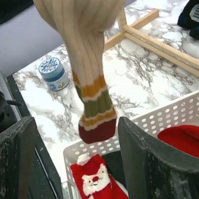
The sideways correction needed to align the end effector with the small blue-lidded jar at pixel (53, 73) is 0.07 m to the left.
The lateral offset of the red Santa sock at pixel (96, 186) from the gripper fingertips is 0.03 m to the right.
